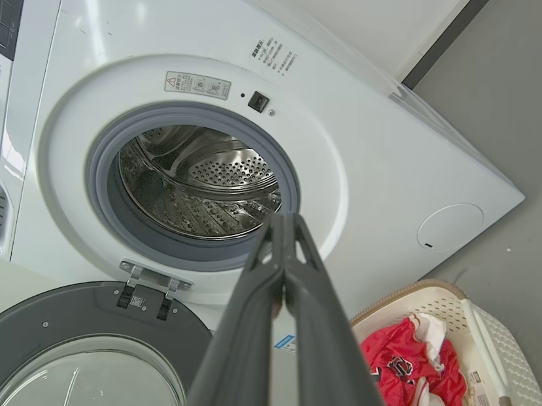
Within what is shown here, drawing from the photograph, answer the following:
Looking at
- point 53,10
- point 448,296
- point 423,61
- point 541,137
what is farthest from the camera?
point 423,61

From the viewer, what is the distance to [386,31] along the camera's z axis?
0.895 meters

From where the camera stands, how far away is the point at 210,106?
0.441 metres

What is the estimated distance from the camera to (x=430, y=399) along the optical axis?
501 mm

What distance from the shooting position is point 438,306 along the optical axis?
509 mm

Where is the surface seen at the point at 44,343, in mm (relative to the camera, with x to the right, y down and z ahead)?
(-360, 223, 509)

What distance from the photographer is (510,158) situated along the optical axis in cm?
60.8

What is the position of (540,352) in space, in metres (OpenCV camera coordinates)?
(0.386, 0.215, 0.442)

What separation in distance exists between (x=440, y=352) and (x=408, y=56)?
80.1 centimetres

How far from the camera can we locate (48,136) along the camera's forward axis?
455 mm

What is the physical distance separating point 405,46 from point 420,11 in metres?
0.092

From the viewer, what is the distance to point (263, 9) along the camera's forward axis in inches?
13.89

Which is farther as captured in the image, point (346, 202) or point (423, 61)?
point (423, 61)

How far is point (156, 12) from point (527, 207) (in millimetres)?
637

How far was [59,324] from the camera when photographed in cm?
52.7

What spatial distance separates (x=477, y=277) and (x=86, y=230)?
709mm

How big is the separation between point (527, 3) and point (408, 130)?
1.998ft

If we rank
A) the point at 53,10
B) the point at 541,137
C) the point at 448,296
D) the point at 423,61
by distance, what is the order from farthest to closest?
the point at 423,61, the point at 541,137, the point at 448,296, the point at 53,10

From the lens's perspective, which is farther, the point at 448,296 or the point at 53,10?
the point at 448,296

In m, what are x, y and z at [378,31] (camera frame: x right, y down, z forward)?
(0.297, -0.481, 0.895)

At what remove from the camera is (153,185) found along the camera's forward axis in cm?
88.1

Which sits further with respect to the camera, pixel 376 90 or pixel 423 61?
pixel 423 61

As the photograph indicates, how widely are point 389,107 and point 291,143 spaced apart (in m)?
0.141
